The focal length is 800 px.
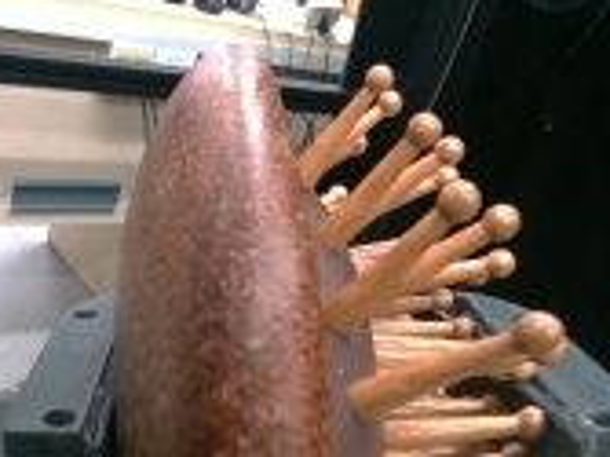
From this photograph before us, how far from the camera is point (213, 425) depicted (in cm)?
6.4

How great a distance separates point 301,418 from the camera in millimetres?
65

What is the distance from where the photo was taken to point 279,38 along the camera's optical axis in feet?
5.08

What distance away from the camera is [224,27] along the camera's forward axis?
4.827 ft

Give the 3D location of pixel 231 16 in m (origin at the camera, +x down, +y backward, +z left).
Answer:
(-0.395, -1.534, 0.142)

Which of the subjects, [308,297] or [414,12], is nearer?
[308,297]

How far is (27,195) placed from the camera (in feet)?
4.60

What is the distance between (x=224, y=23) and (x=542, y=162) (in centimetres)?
61.6

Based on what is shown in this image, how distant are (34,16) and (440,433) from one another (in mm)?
1267

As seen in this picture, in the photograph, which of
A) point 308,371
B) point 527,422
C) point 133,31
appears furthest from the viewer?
point 133,31

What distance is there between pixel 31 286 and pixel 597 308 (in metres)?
1.24

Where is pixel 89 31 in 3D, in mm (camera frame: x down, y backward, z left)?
(-318, -1291, 351)

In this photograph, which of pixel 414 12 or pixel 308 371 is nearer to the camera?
pixel 308 371

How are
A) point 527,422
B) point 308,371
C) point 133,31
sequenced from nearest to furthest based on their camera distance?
point 308,371 < point 527,422 < point 133,31

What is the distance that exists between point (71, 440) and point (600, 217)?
1.39 metres

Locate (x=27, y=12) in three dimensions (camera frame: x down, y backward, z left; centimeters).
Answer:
(-33.1, -121.9, 42.9)

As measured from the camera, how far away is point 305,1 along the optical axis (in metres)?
1.72

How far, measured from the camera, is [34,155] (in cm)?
137.2

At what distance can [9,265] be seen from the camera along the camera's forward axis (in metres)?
1.91

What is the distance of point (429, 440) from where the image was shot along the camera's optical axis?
91mm

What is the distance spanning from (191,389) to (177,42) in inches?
54.38

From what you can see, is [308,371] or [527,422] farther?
[527,422]

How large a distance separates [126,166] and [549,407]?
1463mm
